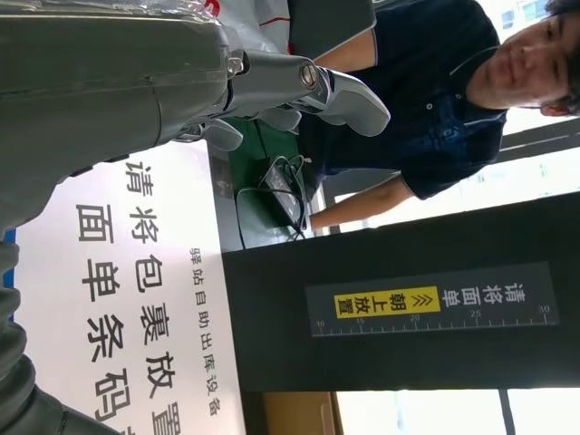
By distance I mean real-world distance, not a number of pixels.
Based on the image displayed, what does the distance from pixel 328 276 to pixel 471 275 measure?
12.8 centimetres

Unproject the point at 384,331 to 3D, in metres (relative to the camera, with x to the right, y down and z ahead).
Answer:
(0.087, 0.105, 0.360)

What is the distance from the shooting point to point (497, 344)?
321mm

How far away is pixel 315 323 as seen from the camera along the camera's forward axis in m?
0.388

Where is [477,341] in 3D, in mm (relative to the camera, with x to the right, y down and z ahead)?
(158, 104, 327)

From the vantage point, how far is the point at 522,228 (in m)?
0.316

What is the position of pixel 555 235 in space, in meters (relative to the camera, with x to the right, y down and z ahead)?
(0.210, 0.014, 0.307)

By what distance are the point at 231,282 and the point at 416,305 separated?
7.70 inches

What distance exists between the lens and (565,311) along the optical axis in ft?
0.991

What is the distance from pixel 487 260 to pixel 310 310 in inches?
6.63

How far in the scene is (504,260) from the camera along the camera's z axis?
0.321 metres

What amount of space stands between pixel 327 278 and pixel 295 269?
3.5 centimetres

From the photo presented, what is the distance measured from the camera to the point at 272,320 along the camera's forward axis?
40.7 centimetres

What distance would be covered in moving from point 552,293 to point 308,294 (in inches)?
8.18

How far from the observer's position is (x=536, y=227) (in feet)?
1.025

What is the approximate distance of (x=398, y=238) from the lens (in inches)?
14.05

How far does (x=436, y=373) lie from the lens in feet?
1.117
